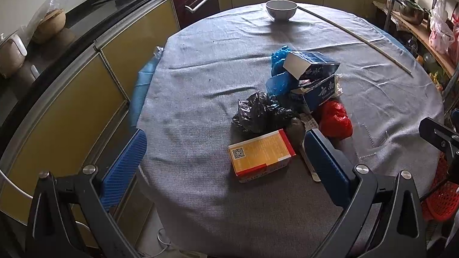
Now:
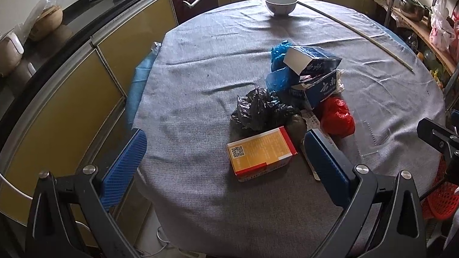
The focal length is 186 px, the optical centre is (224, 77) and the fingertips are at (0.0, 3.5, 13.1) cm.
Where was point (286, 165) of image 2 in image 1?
[285, 166]
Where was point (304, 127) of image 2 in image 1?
[303, 130]
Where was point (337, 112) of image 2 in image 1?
[335, 115]
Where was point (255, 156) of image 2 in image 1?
[256, 158]
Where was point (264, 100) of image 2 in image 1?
[264, 104]
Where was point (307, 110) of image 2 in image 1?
[306, 114]
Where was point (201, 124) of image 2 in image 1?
[203, 127]
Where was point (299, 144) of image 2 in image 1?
[297, 146]
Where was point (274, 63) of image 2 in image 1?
[274, 68]
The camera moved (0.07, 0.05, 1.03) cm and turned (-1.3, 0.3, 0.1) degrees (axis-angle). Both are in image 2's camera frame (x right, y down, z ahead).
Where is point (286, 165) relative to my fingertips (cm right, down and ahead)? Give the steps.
Match in image 1: (285, 166)
Lens distortion: too large to triangulate
Estimated depth ~ 23.8 cm
Right of the camera ~ 9.0 cm
Down from the camera ~ 12.8 cm
From the fingertips = (right, down, depth) - fingertips = (9.0, 12.8, 23.8) - (0.0, 3.5, 13.1) = (9.0, 9.3, 10.7) cm
Between the fingers? no
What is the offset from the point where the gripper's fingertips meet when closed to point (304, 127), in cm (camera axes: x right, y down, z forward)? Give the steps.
Match in image 1: (303, 130)
Lens distortion: too large to triangulate
Estimated depth ~ 22.8 cm
Right of the camera ~ 10.8 cm
Down from the camera ~ 6.9 cm
From the fingertips = (right, down, depth) - fingertips = (10.8, 6.9, 22.8) - (0.0, 3.5, 13.1) = (10.8, 3.4, 9.7) cm
Between the fingers? no
